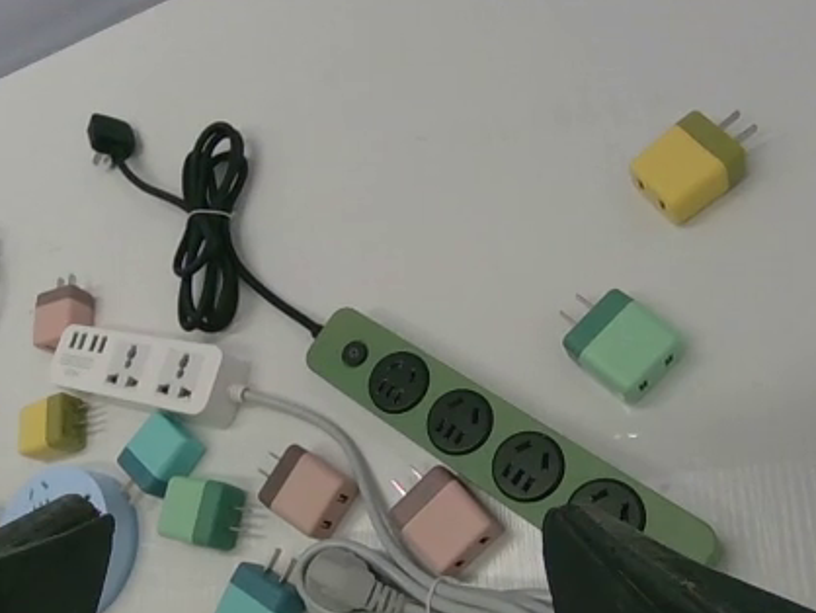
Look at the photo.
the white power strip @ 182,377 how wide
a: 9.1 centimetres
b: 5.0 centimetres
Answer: b: 5.0 centimetres
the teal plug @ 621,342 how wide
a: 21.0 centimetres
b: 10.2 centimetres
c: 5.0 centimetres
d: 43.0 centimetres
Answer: c: 5.0 centimetres
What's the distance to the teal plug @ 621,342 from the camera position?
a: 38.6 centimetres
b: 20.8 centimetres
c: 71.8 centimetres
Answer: a: 38.6 centimetres
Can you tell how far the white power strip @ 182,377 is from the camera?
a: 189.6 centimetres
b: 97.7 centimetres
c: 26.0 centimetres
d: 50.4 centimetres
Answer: d: 50.4 centimetres
